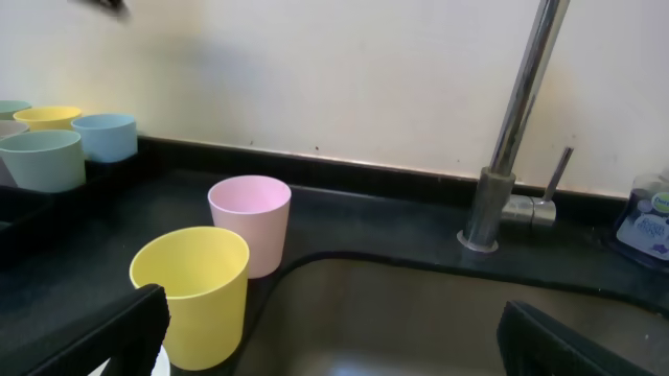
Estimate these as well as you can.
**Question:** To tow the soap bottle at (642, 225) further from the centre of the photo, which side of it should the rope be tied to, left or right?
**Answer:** Right.

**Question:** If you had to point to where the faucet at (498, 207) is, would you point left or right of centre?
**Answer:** Right.

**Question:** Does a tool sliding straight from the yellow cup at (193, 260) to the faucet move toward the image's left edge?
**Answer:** No.

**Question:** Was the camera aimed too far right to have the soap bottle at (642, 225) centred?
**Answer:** No.

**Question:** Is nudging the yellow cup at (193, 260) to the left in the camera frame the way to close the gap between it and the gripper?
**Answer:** No.

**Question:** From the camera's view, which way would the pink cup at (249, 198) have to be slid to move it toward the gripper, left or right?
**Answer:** Right.

